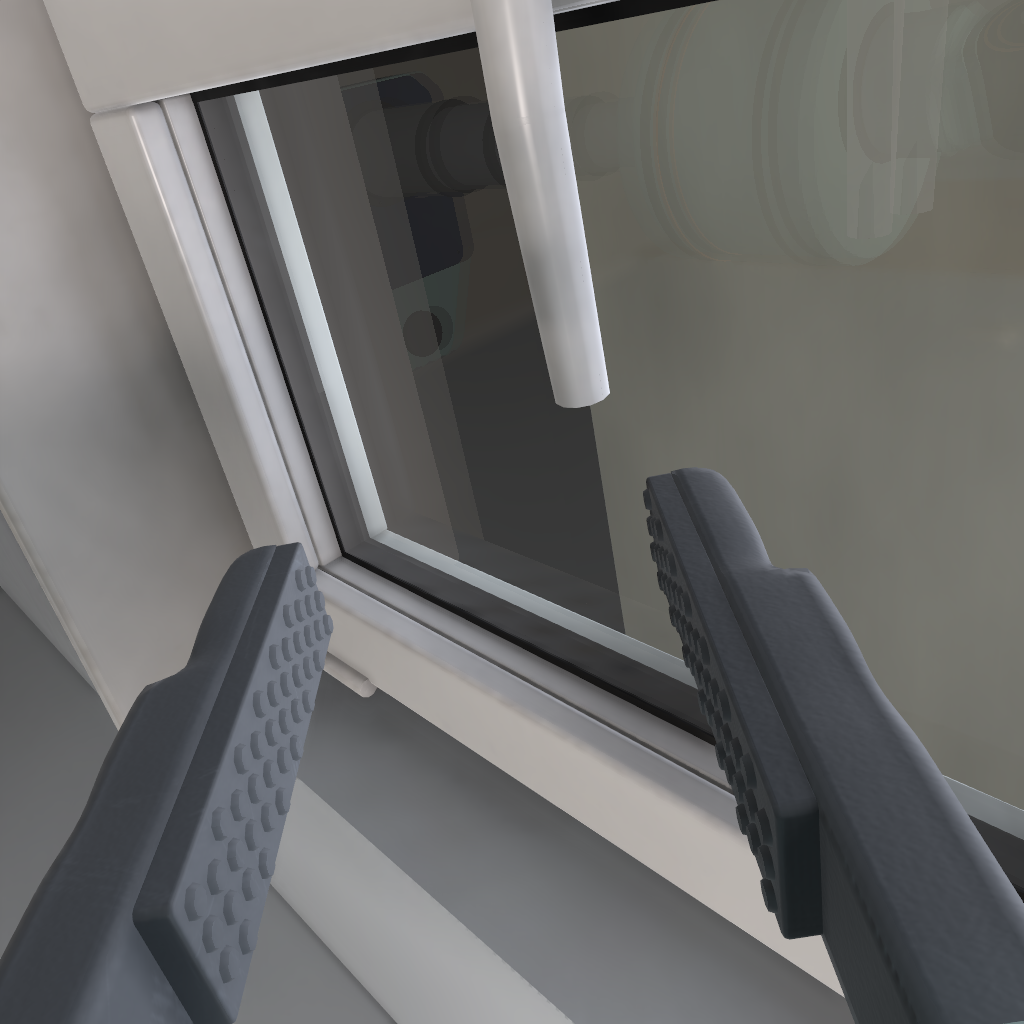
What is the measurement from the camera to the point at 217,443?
581 mm

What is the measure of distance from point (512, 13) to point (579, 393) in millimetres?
87

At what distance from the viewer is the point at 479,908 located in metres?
0.46

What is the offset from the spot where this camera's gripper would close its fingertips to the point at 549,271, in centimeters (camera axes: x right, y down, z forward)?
(1.3, -5.9, 7.6)

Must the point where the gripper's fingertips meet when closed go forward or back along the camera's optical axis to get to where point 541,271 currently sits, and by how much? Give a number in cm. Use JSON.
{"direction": "forward", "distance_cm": 7.7}

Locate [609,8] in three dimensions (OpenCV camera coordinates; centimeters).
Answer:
(2.9, -15.0, 26.4)

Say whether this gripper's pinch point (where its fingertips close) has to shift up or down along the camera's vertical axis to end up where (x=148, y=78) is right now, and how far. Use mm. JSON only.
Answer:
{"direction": "up", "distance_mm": 207}

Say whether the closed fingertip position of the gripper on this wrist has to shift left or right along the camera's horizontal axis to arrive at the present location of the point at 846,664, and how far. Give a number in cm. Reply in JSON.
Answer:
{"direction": "right", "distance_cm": 3.5}

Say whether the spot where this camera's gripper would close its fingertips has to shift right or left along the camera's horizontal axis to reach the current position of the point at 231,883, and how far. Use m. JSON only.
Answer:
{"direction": "left", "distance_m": 0.022}

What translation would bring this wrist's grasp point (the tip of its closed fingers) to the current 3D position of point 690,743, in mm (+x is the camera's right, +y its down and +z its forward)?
(85, 103, 265)

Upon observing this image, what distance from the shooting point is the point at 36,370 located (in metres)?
0.54

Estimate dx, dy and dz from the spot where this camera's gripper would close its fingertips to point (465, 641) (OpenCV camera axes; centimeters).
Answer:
(-2.2, 7.2, 36.4)

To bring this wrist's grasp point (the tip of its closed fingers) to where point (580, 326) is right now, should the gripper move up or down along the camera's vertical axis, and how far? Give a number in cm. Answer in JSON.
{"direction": "up", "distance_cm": 4.7}

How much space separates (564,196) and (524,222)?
1.1 cm

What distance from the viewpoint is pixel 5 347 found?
529 mm

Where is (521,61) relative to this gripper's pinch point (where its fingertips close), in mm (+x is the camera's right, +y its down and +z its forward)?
(7, -97, 53)

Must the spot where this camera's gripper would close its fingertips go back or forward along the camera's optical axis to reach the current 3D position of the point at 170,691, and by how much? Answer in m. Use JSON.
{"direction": "back", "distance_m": 0.039}

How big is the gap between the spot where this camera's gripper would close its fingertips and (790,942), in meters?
0.30

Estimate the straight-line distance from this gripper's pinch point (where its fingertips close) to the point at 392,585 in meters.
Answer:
0.44
